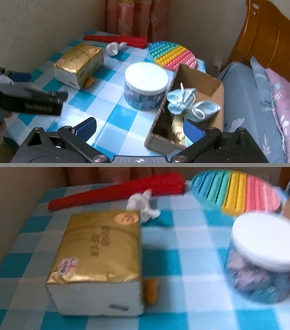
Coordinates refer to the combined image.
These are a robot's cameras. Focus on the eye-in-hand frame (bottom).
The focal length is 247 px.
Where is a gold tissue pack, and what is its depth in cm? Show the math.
Location: (100, 254)
Edge pixels: (52, 265), (141, 262)
Size in pixels = √((141 - 52)² + (265 - 262)²) = 89 px
Actual size ≈ 9.5 cm
Distance = focal length × actual size / size in pixels = 247 × 9.5 / 89 = 26.4 cm
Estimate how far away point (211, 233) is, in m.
0.376
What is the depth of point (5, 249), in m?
0.383
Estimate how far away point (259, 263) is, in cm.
23.3
